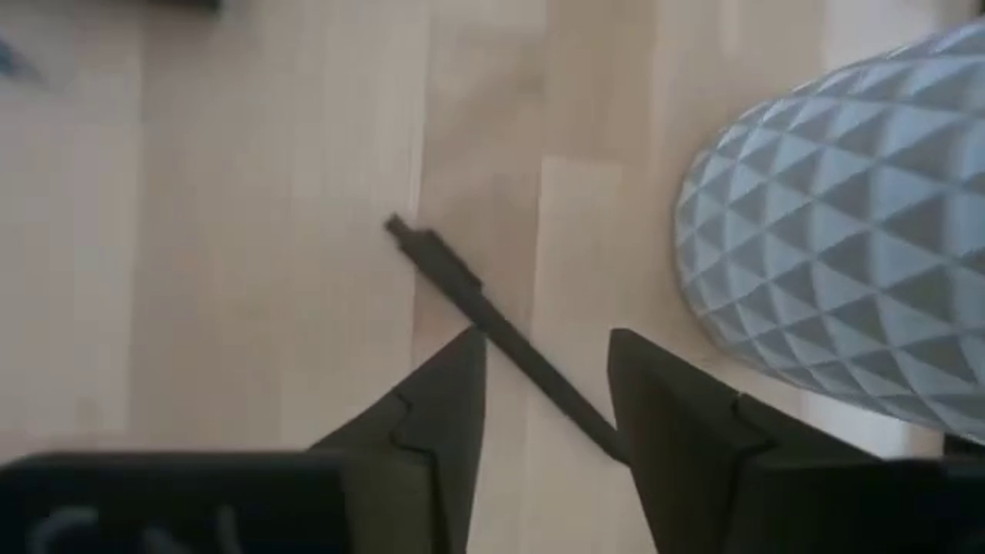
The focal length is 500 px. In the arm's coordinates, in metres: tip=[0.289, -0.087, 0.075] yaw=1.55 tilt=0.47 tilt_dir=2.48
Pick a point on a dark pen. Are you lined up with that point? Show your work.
Dark pen: pixel (500, 334)
Where the gripper would land: (452, 330)
Gap right in the picture ≈ 0.018 m
Gap up in the picture ≈ -0.002 m
Picture right, in the arm's axes = (cos(yaw), sin(yaw)) = (cos(1.55), sin(1.55)) = (0.021, 1.000)
Picture up, in the arm's axes = (-sin(yaw), cos(yaw)) = (-1.000, 0.021)
Move = gap right * picture right + gap up * picture up = 0.018 * (0.021, 1.000) + (-0.002) * (-1.000, 0.021) = (0.002, 0.018) m
Goal = tip + move = (0.289, -0.087) + (0.002, 0.018) = (0.291, -0.069) m
Length of the move = sqrt(0.002^2 + 0.018^2) = 0.018 m
Lined up (within 0.02 m)? 0.018 < 0.02, so yes
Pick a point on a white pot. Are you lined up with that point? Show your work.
White pot: pixel (841, 245)
Where the gripper would land: (452, 330)
Gap right in the picture ≈ 0.098 m
Gap up in the picture ≈ 0.029 m
Picture right, in the arm's axes = (cos(yaw), sin(yaw)) = (cos(1.55), sin(1.55)) = (0.021, 1.000)
Picture up, in the arm's axes = (-sin(yaw), cos(yaw)) = (-1.000, 0.021)
Move = gap right * picture right + gap up * picture up = 0.098 * (0.021, 1.000) + 0.029 * (-1.000, 0.021) = (-0.027, 0.099) m
Goal = tip + move = (0.289, -0.087) + (-0.027, 0.099) = (0.262, 0.012) m
Length of the move = sqrt((-0.027)^2 + 0.099^2) = 0.103 m
Lined up (within 0.02 m)? 0.103 >= 0.02, so no
